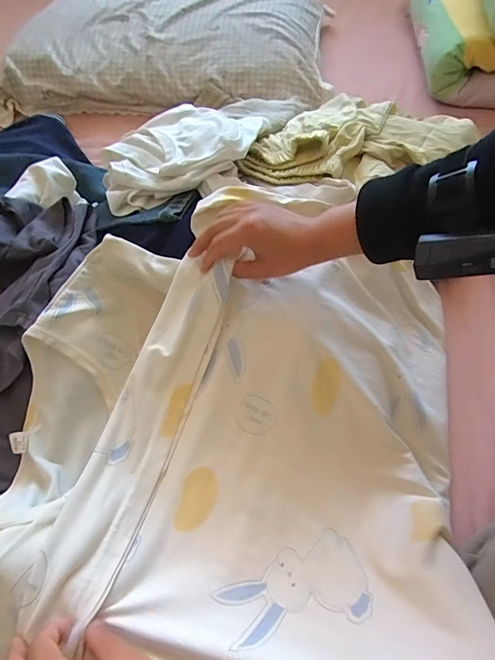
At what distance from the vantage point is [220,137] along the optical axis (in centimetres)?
50.8

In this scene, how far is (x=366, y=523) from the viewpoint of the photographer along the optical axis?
383mm

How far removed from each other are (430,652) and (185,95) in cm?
92.4

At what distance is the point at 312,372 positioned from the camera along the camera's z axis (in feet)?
1.41

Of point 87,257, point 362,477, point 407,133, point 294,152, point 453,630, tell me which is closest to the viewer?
point 453,630

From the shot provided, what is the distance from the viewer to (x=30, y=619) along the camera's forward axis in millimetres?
299

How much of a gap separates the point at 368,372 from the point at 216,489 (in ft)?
0.65

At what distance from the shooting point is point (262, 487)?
39.9 centimetres

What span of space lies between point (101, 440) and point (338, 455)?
24.1 centimetres

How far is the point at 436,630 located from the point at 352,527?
10.8 centimetres

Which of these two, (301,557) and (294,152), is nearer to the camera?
(301,557)

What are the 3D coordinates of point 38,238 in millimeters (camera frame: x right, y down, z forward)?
(-253, -110, 487)

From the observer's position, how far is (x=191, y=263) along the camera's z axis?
0.46 m

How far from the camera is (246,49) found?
835mm

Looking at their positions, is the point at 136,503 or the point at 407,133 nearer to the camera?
the point at 136,503

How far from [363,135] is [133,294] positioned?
0.37 metres

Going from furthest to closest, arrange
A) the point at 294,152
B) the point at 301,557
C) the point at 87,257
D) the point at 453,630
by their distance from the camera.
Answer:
the point at 294,152, the point at 87,257, the point at 301,557, the point at 453,630

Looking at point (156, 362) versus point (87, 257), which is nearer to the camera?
point (156, 362)

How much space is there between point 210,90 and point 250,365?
0.63 meters

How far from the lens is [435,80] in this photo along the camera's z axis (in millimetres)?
825

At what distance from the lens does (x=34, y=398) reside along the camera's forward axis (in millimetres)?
421

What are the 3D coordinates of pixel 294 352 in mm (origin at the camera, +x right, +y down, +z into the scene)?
(50, 24, 427)

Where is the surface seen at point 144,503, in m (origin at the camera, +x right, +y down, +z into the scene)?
(-0.096, 0.164, 0.376)
